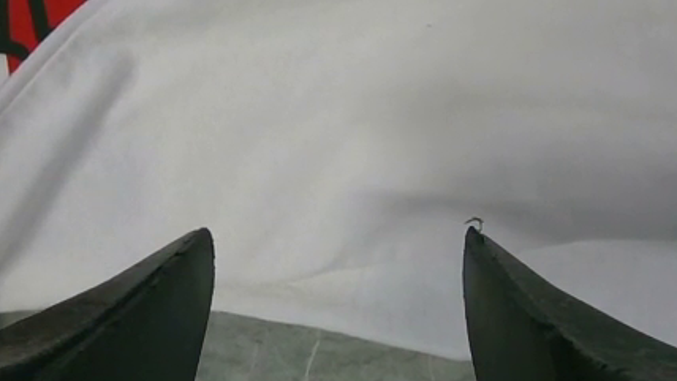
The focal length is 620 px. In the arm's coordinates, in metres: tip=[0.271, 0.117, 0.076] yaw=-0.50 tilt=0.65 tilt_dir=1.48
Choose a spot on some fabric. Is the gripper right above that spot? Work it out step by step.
Fabric: at (396, 19)
Going straight down, the gripper lands at: (401, 174)
Offset right in the picture ≈ -0.003 m
Offset up in the picture ≈ 0.051 m
Picture right, in the arm's axes = (cos(yaw), sin(yaw)) = (cos(-0.50), sin(-0.50)) = (0.878, -0.479)
Picture up, in the arm's axes = (-sin(yaw), cos(yaw)) = (0.479, 0.878)
Move = offset right × picture right + offset up × picture up = -0.003 × (0.878, -0.479) + 0.051 × (0.479, 0.878) = (0.022, 0.046) m
Goal = tip + move = (0.271, 0.117) + (0.022, 0.046) = (0.293, 0.163) m
Length of the move = √(0.022² + 0.046²) = 0.051 m
Lined up (within 0.02 m)? 0.051 ≥ 0.02, so no
